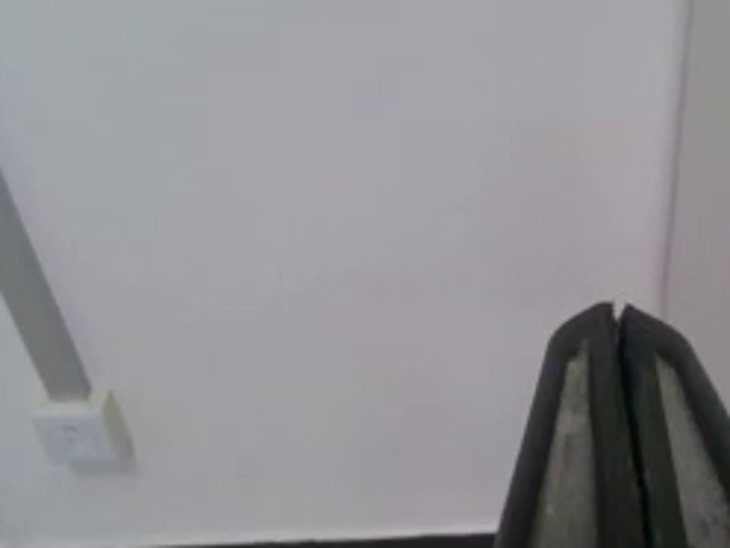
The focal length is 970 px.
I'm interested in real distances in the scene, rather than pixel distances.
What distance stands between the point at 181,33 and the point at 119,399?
30.6cm

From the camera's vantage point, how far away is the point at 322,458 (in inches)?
32.23

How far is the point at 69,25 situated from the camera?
2.069ft

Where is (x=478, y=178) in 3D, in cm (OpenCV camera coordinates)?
(7.7, -6.4, 66.1)

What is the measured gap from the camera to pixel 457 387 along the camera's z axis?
764 millimetres

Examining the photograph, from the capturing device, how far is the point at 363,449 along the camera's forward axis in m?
0.809

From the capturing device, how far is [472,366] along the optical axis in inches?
29.58

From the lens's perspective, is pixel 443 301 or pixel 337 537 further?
pixel 337 537

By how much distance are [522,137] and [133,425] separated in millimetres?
396

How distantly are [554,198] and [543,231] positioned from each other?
0.027m

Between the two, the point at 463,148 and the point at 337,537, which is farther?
the point at 337,537

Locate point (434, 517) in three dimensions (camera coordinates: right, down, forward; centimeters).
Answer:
(6.1, 21.9, 85.3)

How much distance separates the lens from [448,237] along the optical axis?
68.8 cm

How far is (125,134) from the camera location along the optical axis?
665 millimetres

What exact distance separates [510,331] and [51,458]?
396 mm

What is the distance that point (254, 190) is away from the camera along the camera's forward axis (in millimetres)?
680

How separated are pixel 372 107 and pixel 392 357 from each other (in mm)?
205

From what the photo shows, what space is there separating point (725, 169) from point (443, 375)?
0.318 metres

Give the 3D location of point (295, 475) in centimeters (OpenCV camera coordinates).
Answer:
(-5.9, 17.4, 83.2)

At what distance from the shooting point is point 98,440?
0.796m

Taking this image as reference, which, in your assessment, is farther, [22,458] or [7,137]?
[22,458]
